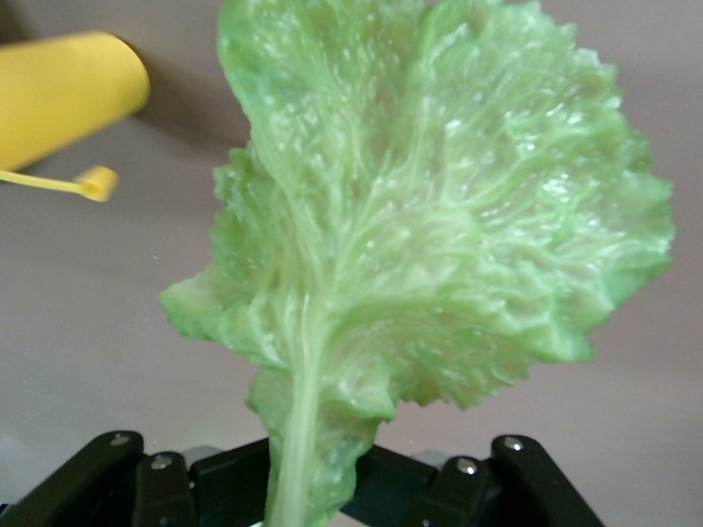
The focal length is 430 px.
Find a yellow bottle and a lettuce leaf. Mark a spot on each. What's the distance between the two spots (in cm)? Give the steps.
Yellow bottle: at (66, 94), depth ≈ 21.3 cm
Lettuce leaf: at (430, 231), depth ≈ 8.1 cm
Offset across the image ≈ 17.9 cm
Depth offset = 21.3 − 8.1 = 13.2 cm
Total distance = √(offset across the image² + depth offset²) = √(17.9² + 13.2²) = 22.2 cm
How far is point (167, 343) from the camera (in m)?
0.43
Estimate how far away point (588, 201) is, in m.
0.08
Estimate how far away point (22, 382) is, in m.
0.52
